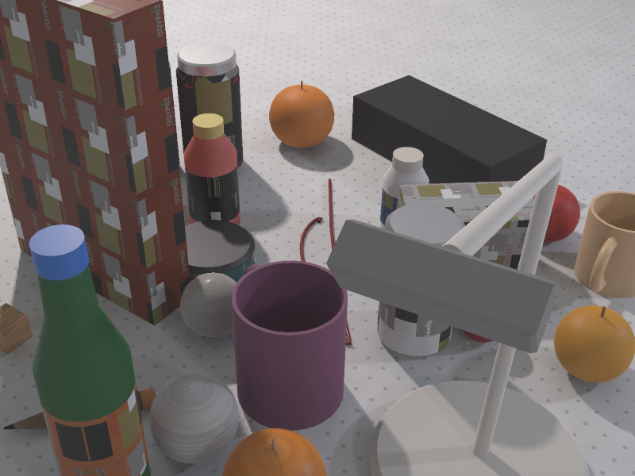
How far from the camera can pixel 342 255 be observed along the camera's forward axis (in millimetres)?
349

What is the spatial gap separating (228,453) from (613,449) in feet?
0.975

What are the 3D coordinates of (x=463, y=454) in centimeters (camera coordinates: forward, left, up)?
(61.6, -10.8, -16.0)

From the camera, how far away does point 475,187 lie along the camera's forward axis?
31.66 inches

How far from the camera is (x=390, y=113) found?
3.170 feet

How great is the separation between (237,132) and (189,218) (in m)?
0.120

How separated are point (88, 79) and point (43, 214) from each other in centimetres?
19.2

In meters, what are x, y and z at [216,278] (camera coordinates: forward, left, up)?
(0.720, 0.087, -0.035)

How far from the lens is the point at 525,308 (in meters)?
0.321

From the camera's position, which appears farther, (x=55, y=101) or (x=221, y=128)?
(x=221, y=128)

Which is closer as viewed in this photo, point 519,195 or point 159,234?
point 519,195

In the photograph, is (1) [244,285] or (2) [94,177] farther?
(2) [94,177]

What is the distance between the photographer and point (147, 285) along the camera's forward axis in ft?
2.383

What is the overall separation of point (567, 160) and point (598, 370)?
0.393m

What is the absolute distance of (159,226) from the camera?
2.318 ft

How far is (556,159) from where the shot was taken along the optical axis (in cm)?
52.1

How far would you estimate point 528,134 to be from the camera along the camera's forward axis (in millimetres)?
929
